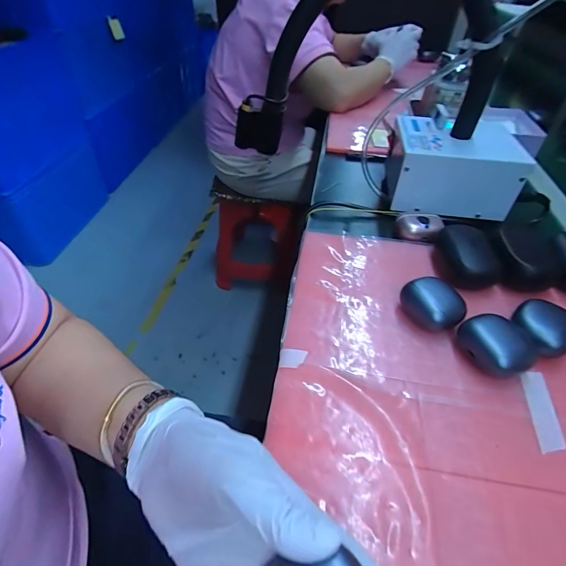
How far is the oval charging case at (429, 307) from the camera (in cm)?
33.2
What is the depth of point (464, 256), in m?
0.36
